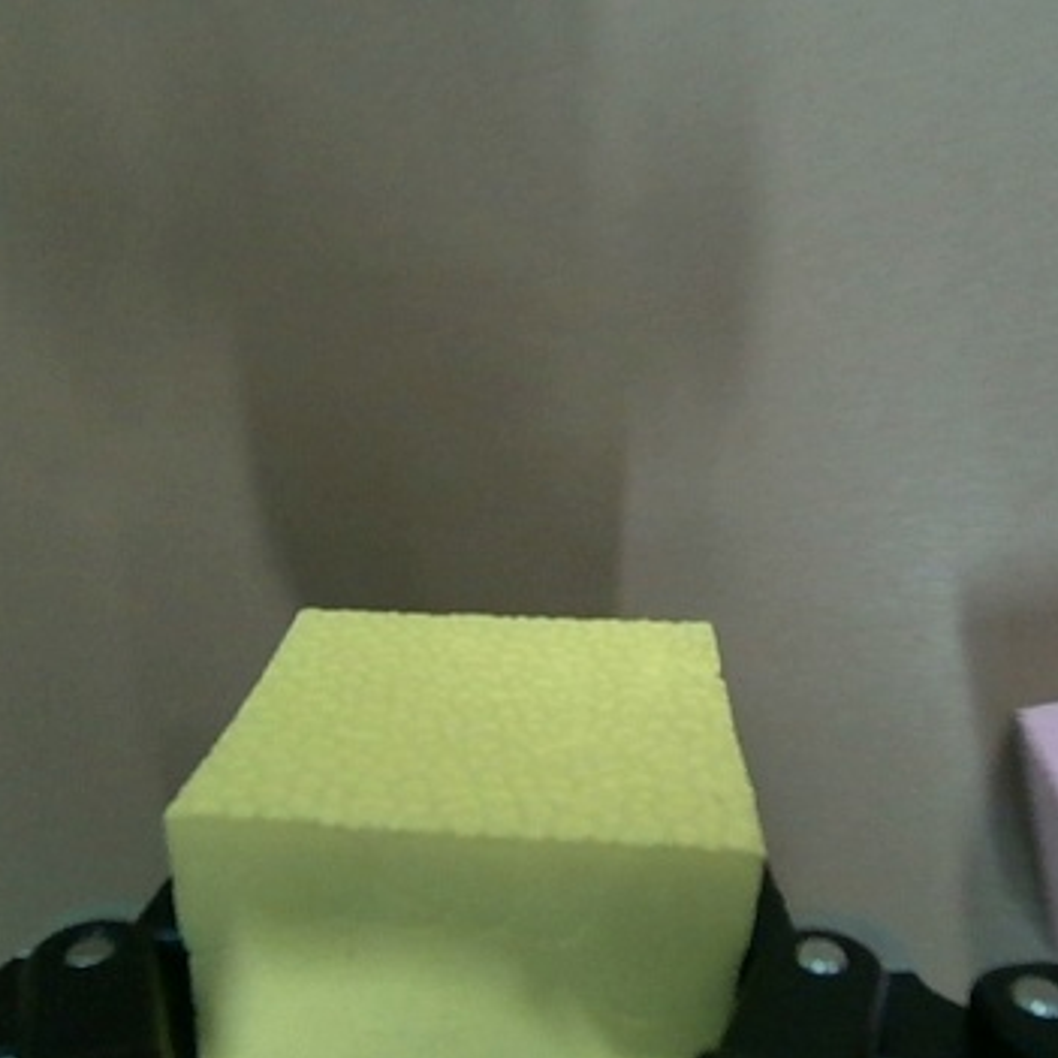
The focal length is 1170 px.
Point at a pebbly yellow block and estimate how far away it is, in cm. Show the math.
Position in the image: (468, 851)
Edges: (176, 883), (755, 883)
Apparent size = 755 - 176 = 579 px
Physical size: about 5.7 cm
Depth = focal length * physical size / apparent size = 1170 * 5.7 / 579 = 11.5 cm
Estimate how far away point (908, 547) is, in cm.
22.3
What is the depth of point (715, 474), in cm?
22.4
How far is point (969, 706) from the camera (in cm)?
22.9
